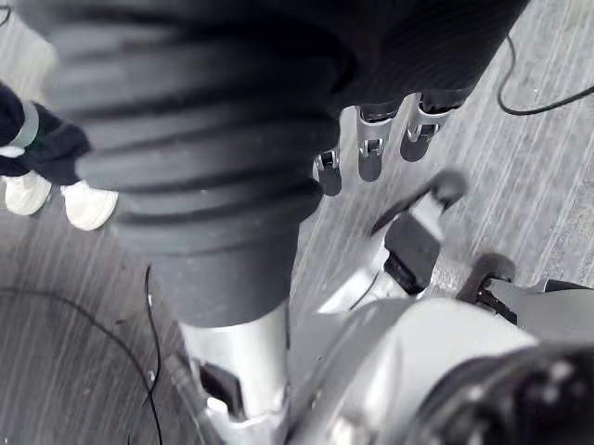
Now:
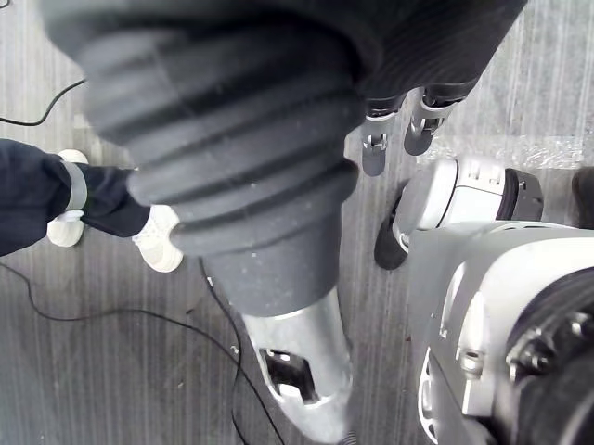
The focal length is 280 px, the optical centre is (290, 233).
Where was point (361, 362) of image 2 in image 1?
hidden
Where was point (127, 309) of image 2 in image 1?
[60, 296]
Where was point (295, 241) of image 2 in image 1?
moved
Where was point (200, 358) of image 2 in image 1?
[115, 370]
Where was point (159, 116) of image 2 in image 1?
on the gripper
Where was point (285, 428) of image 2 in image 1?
out of view
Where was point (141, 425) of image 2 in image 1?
[37, 415]
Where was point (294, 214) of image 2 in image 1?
moved
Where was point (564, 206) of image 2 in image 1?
hidden
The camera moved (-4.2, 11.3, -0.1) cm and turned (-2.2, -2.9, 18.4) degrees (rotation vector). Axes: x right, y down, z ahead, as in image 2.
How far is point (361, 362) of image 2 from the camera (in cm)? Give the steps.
In image 1: hidden, so can't triangulate
Depth by eye: about 67.4 cm
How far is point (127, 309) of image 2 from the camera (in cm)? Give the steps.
In image 1: (60, 296)
Lens distortion: small
Corrected for the turn = (60, 296) rotated by (2.2, 2.9, -18.4) degrees = (113, 347)
Disparity in y = 347 - 309 = 38 px
Pixels from centre = 347 - 233 = 114 px
Depth = (focal length * move down - pixels from centre * move ahead) / disparity = (280 * 11.3 - 114 * (-0.1)) / 38 = (3164 - (-11.4)) / 38 = 3175.4 / 38 = 83.6 cm
